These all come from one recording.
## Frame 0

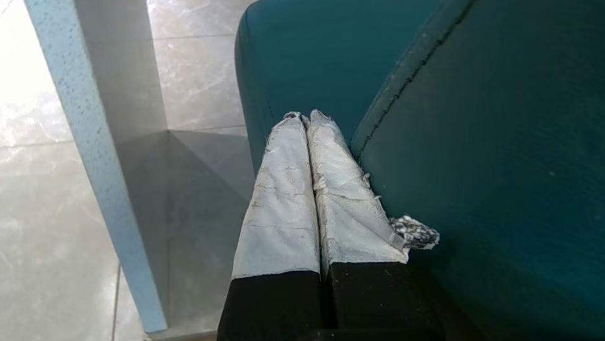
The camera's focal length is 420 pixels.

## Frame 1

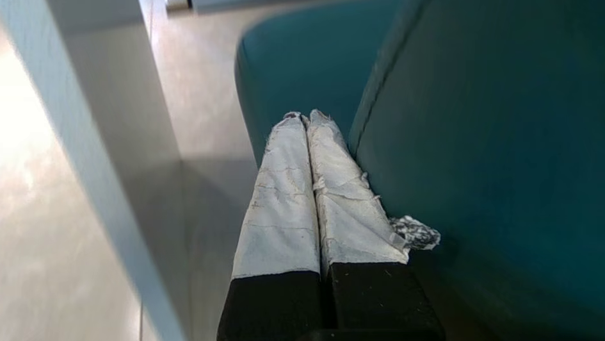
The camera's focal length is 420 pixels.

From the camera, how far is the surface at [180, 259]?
about 823 mm
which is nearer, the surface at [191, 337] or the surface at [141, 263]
the surface at [141, 263]
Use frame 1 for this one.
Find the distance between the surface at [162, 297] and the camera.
about 619 mm
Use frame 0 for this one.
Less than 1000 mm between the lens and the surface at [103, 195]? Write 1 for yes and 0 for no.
1
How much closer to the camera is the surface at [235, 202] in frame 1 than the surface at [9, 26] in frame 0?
548 mm
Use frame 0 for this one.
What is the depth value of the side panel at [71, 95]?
about 408 mm
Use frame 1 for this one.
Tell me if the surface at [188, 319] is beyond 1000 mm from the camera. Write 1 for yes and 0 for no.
0
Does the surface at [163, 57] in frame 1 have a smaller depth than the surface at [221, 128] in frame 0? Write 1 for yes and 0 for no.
0
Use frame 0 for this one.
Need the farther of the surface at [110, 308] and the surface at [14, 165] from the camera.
the surface at [14, 165]
